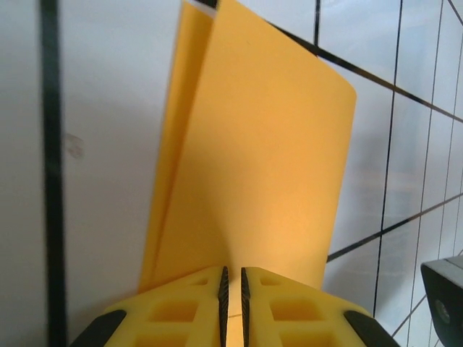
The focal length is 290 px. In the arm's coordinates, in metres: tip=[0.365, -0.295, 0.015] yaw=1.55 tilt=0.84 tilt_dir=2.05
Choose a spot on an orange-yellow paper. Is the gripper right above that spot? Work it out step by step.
Orange-yellow paper: pixel (253, 200)
Spot straight below the gripper: (222, 273)
Offset right in the image ~ 0.015 m
Offset up in the image ~ 0.023 m
Image right, in the arm's axes = (cos(yaw), sin(yaw)) = (cos(1.55), sin(1.55)) = (0.021, 1.000)
Image up, in the arm's axes = (-sin(yaw), cos(yaw)) = (-1.000, 0.021)
Move = offset right * image right + offset up * image up = 0.015 * (0.021, 1.000) + 0.023 * (-1.000, 0.021) = (-0.023, 0.015) m
Goal = tip + move = (0.365, -0.295) + (-0.023, 0.015) = (0.342, -0.280) m
Distance to move = sqrt((-0.023)**2 + 0.015**2) = 0.027 m
Lined up (within 0.02 m)? 0.027 >= 0.02, so no
